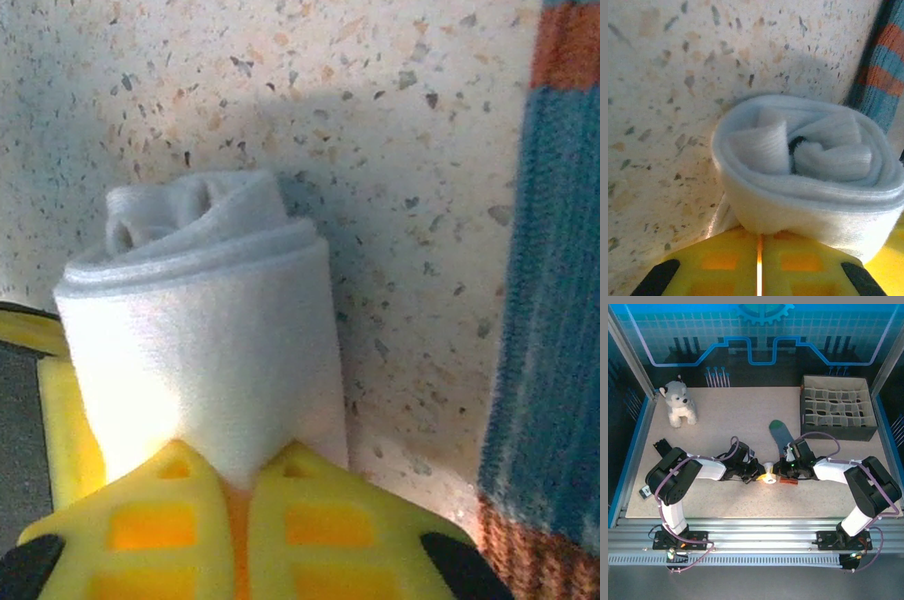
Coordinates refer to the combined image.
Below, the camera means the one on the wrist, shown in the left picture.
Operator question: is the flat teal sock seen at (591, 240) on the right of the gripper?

yep

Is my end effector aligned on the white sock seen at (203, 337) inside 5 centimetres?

yep

